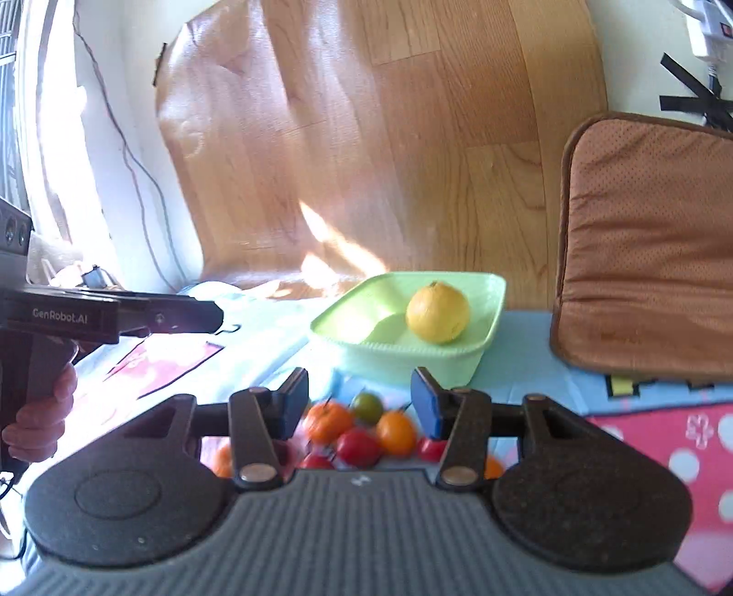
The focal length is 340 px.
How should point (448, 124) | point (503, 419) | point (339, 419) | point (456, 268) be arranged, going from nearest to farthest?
point (503, 419), point (339, 419), point (448, 124), point (456, 268)

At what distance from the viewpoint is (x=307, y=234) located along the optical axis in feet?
1.826

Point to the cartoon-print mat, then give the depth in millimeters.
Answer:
(642, 399), 200 millimeters

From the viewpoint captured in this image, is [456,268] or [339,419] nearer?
[339,419]

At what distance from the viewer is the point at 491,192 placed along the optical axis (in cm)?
38.3

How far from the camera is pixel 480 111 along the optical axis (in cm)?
32.5

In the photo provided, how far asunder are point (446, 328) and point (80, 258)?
950 millimetres

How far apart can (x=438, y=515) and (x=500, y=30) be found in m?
0.408

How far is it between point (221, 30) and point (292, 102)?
0.217 m

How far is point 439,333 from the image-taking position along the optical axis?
0.331m

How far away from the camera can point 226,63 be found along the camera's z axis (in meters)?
0.448

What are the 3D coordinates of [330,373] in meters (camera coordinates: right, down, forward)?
(-0.029, 0.081, 0.343)

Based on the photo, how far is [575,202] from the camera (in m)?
0.322

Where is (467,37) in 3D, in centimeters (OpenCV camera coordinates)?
(12.1, -28.2, 28.3)

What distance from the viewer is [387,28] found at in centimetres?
32.1

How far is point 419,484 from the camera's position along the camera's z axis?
0.054 meters

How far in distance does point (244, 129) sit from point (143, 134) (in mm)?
367

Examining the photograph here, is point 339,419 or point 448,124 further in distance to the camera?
point 448,124
